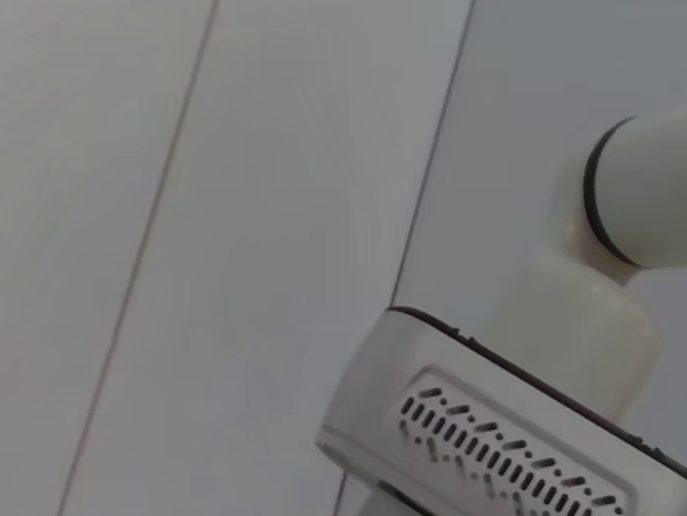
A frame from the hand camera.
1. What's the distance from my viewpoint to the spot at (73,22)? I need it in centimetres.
51.5 centimetres
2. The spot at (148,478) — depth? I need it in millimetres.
642 millimetres
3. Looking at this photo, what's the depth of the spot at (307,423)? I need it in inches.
32.4 inches
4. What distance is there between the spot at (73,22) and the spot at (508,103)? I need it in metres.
0.509 metres
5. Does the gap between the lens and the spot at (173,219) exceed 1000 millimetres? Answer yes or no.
no
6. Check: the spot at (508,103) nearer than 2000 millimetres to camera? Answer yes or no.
yes
